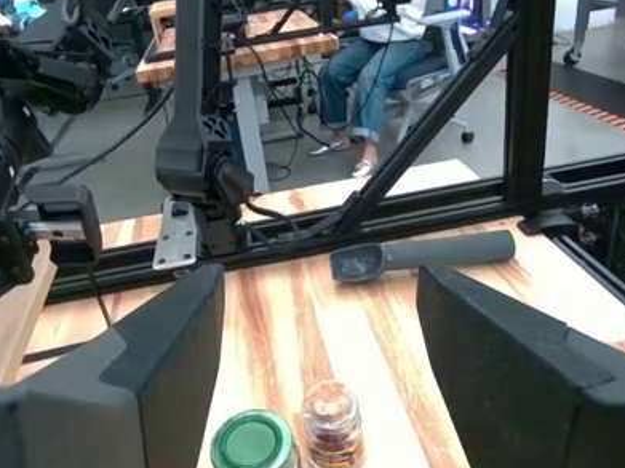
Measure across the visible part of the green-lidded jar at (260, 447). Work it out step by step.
True size ≈ 4.5 cm
Opposite edges: (211, 447), (294, 447)
Apparent size = 294 − 211 = 83 px
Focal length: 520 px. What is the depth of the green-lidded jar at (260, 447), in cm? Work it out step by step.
Depth = focal length × true size / apparent size = 520 × 4.5 / 83 = 28.2 cm
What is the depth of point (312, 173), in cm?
283.5
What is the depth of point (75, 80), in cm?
38.7
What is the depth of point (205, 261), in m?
0.63
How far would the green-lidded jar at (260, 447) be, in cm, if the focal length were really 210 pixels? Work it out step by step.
Depth = focal length × true size / apparent size = 210 × 4.5 / 83 = 11.4 cm
